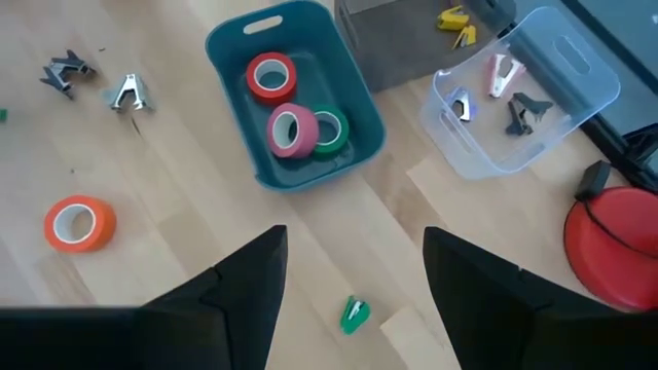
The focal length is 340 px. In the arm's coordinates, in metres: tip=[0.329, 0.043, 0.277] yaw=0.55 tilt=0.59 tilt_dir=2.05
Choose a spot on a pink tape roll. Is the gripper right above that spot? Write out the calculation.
Pink tape roll: at (291, 114)
Spot straight below the gripper: (325, 257)
Error right in the image ≈ -0.041 m
Error up in the image ≈ 0.157 m
Image right, in the arm's axes = (cos(yaw), sin(yaw)) = (cos(0.55), sin(0.55)) = (0.853, 0.523)
Image up, in the arm's axes = (-sin(yaw), cos(yaw)) = (-0.523, 0.853)
Move = error right × image right + error up × image up = -0.041 × (0.853, 0.523) + 0.157 × (-0.523, 0.853) = (-0.117, 0.112) m
Goal = tip + move = (0.329, 0.043) + (-0.117, 0.112) = (0.212, 0.155) m
Distance to move = √((-0.117)² + 0.112²) = 0.162 m
Lined up (within 0.02 m)? 0.162 ≥ 0.02, so no
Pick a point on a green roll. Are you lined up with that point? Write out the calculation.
Green roll: at (327, 113)
Spot straight below the gripper: (325, 257)
Error right in the image ≈ 0.001 m
Error up in the image ≈ 0.168 m
Image right, in the arm's axes = (cos(yaw), sin(yaw)) = (cos(0.55), sin(0.55)) = (0.853, 0.523)
Image up, in the arm's axes = (-sin(yaw), cos(yaw)) = (-0.523, 0.853)
Move = error right × image right + error up × image up = 0.001 × (0.853, 0.523) + 0.168 × (-0.523, 0.853) = (-0.087, 0.144) m
Goal = tip + move = (0.329, 0.043) + (-0.087, 0.144) = (0.242, 0.187) m
Distance to move = √((-0.087)² + 0.144²) = 0.168 m
Lined up (within 0.02 m)? 0.168 ≥ 0.02, so no
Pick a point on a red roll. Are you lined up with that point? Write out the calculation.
Red roll: at (270, 62)
Spot straight below the gripper: (325, 257)
Error right in the image ≈ -0.069 m
Error up in the image ≈ 0.235 m
Image right, in the arm's axes = (cos(yaw), sin(yaw)) = (cos(0.55), sin(0.55)) = (0.853, 0.523)
Image up, in the arm's axes = (-sin(yaw), cos(yaw)) = (-0.523, 0.853)
Move = error right × image right + error up × image up = -0.069 × (0.853, 0.523) + 0.235 × (-0.523, 0.853) = (-0.182, 0.164) m
Goal = tip + move = (0.329, 0.043) + (-0.182, 0.164) = (0.147, 0.207) m
Distance to move = √((-0.182)² + 0.164²) = 0.245 m
Lined up (within 0.02 m)? 0.245 ≥ 0.02, so no
